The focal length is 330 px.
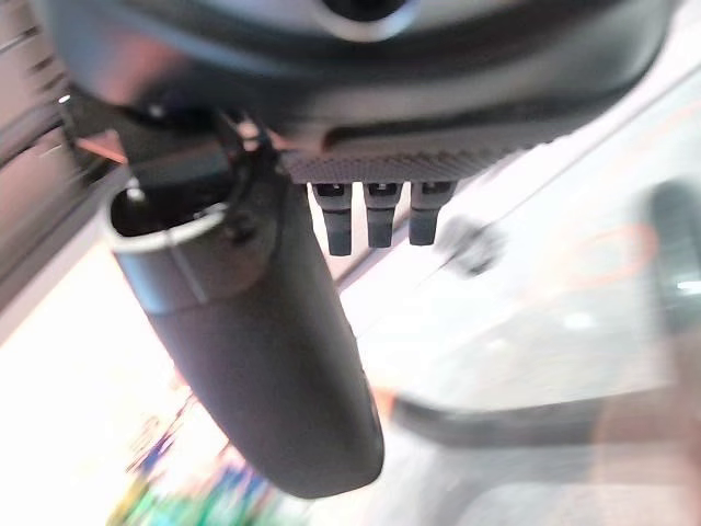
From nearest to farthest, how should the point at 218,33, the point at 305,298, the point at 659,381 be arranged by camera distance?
the point at 218,33
the point at 305,298
the point at 659,381

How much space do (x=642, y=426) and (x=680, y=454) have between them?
0.019 meters

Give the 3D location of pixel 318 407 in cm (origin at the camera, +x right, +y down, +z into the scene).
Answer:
(-0.6, 2.8, 6.9)

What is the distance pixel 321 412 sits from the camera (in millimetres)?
70

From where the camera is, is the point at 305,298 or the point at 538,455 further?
the point at 538,455

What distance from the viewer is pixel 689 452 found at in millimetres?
140

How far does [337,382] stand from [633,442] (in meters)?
0.179

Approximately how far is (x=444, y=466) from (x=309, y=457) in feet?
0.814

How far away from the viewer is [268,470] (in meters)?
0.074

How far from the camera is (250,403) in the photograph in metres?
0.064

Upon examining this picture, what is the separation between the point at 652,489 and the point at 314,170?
0.659 ft

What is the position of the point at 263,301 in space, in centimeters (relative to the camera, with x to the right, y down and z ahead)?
(-1.5, 0.5, 5.6)

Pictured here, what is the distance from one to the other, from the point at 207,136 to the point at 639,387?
224 millimetres

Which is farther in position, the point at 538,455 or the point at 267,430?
the point at 538,455

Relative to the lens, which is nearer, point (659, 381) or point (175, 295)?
point (175, 295)

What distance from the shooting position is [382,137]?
0.052 m

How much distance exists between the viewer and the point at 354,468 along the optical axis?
81 millimetres

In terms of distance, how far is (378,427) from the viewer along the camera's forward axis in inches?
3.67

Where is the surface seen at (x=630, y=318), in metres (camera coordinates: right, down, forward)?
(0.161, 0.025, 0.190)

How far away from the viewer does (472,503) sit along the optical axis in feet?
0.764

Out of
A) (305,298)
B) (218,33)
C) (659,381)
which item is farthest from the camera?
(659,381)

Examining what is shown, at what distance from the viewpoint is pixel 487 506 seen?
220 millimetres
